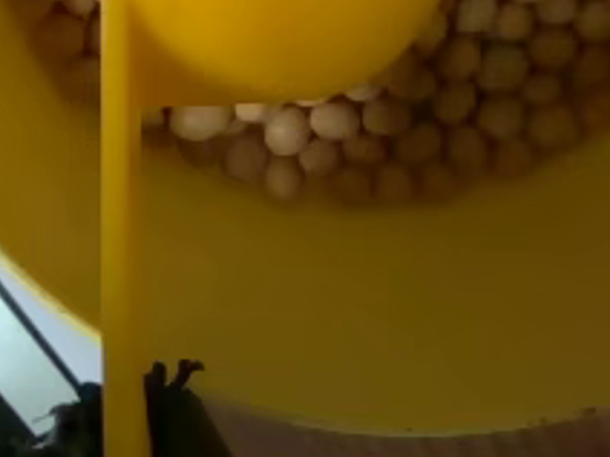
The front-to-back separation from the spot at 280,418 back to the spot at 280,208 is 0.029 metres.
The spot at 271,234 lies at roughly 0.133 metres from the camera.
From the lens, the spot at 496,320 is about 0.125 metres away.
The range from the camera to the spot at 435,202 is 0.142 metres.
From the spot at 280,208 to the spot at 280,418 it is 0.038 metres.
